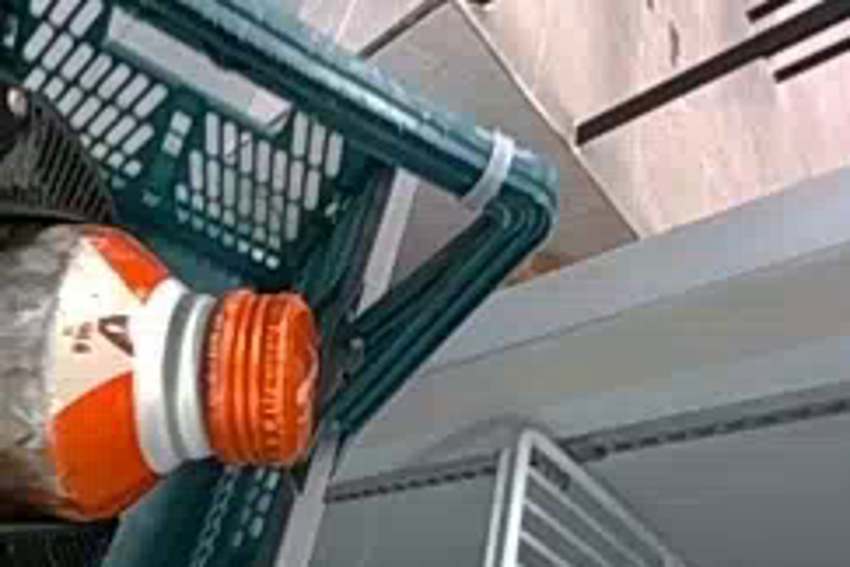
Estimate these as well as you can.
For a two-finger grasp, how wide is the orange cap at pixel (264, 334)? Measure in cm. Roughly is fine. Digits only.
2
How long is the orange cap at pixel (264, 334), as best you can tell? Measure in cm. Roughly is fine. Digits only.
4
